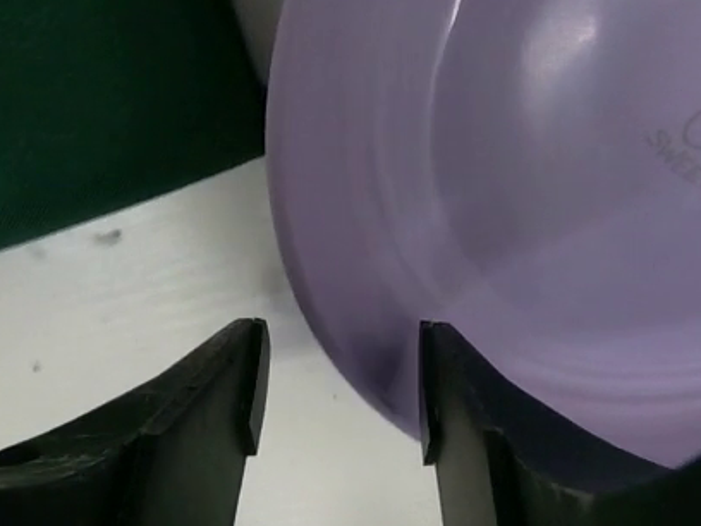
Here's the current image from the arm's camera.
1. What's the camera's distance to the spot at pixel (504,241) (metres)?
0.148m.
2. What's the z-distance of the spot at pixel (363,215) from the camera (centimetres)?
13.3cm.
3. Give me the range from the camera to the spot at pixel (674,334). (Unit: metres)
0.167m.
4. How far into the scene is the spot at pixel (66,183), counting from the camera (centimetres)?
12.9cm.
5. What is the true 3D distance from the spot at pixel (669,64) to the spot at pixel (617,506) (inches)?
4.3in.
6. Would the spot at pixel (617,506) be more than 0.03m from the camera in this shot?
Yes.
